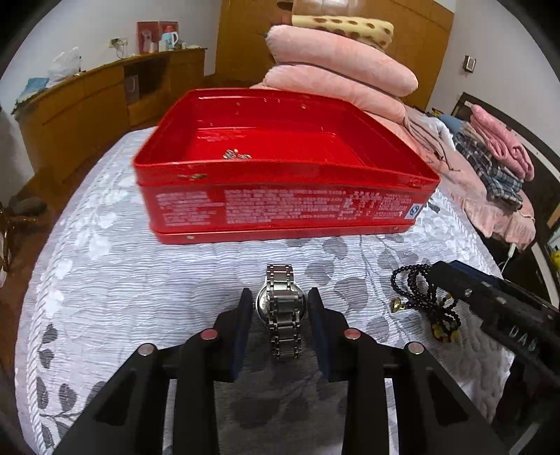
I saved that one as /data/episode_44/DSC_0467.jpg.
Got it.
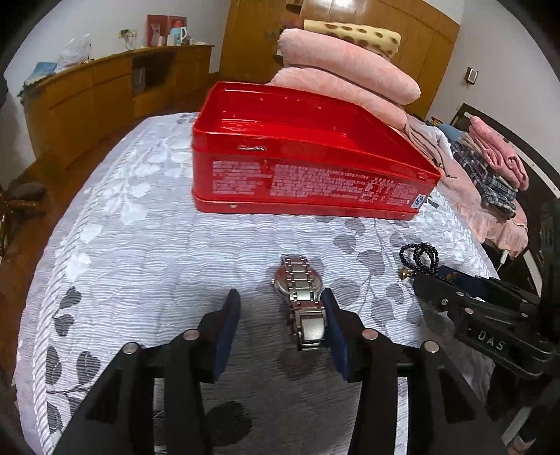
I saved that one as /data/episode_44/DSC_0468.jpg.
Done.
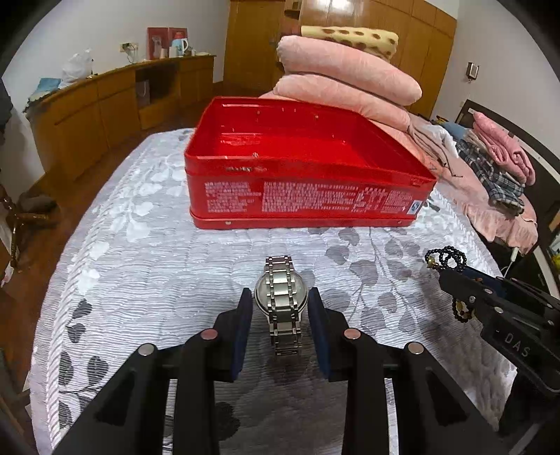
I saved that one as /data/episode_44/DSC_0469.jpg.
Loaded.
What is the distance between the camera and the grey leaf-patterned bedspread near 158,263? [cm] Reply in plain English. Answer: Roughly 14.9 centimetres.
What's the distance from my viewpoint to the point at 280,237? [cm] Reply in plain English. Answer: That's 18.7 centimetres.
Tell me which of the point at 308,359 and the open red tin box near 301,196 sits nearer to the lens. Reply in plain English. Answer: Should be the point at 308,359.
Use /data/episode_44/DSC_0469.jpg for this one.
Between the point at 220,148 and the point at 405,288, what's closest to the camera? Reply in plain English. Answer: The point at 405,288 is closest.
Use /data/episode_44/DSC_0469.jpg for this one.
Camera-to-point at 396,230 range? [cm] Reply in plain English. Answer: Estimated at 21.8 centimetres.
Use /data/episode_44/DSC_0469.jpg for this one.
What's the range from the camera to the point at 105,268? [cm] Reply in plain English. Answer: Around 13.4 centimetres.
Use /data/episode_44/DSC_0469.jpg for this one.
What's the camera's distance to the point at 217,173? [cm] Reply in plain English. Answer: Roughly 14.1 centimetres.
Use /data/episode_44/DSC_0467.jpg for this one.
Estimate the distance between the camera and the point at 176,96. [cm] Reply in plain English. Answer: The point at 176,96 sits about 165.9 centimetres away.
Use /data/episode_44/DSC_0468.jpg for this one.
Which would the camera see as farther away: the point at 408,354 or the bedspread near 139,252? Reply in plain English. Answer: It's the bedspread near 139,252.
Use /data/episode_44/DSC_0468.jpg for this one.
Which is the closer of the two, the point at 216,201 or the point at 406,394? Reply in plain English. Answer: It's the point at 406,394.
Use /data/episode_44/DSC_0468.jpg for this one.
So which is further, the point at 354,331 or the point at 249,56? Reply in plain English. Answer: The point at 249,56 is the more distant one.
